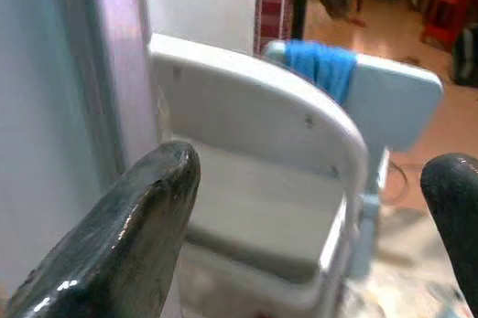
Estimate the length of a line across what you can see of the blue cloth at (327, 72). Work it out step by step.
Actual size ≈ 13.5 cm
Endpoints: (283, 61), (351, 79)
Size in pixels = √((351 − 283)² + (79 − 61)²) = 70 px
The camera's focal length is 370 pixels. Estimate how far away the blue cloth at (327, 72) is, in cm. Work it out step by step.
Distance from the camera = focal length × actual size / size in pixels = 370 × 13.5 / 70 = 71.4 cm
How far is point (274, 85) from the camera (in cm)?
38.5
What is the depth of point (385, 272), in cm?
106.2
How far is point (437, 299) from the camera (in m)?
1.006
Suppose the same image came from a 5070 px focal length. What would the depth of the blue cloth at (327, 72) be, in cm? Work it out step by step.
Distance from the camera = focal length × actual size / size in pixels = 5070 × 13.5 / 70 = 977.8 cm
